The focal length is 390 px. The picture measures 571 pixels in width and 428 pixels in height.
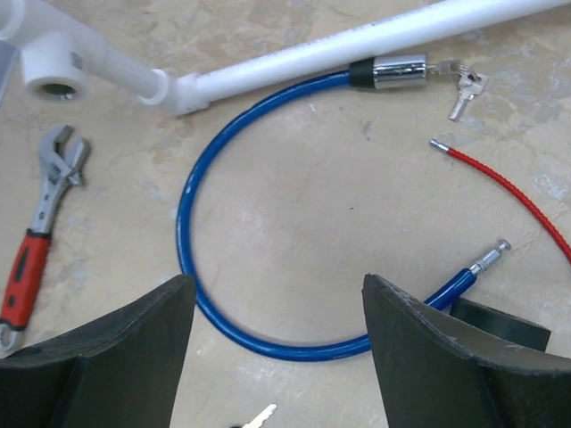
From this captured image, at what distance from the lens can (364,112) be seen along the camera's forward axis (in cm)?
32.7

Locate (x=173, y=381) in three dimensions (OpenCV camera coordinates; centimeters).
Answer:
(-3.4, 5.1, 11.7)

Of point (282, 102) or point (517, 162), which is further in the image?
point (282, 102)

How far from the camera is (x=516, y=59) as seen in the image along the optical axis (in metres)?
0.294

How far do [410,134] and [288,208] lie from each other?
0.383ft

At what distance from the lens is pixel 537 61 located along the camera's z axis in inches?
11.36

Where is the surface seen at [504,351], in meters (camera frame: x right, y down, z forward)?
(0.043, 0.027, 0.076)

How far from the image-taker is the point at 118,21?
450 millimetres

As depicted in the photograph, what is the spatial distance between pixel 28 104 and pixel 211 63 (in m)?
0.263

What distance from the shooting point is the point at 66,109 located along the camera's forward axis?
0.454m

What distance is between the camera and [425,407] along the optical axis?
0.084 metres

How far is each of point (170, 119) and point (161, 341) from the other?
33.1 cm

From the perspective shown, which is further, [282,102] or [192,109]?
[192,109]

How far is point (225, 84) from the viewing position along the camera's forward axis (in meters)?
0.352

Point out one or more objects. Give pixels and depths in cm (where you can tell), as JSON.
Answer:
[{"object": "wrench", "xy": [44, 214], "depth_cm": 42.8}, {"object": "white pipe", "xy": [299, 53], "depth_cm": 32.8}, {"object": "polished chrome lock barrel", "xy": [399, 70], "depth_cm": 30.2}, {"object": "mottled beige tabletop", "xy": [325, 205], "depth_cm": 32.5}, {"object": "glossy blue plastic-sheathed cable", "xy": [191, 193]}]

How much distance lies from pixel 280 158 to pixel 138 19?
0.254 metres

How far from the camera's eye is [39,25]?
0.773 feet

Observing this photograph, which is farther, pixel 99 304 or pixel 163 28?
pixel 163 28
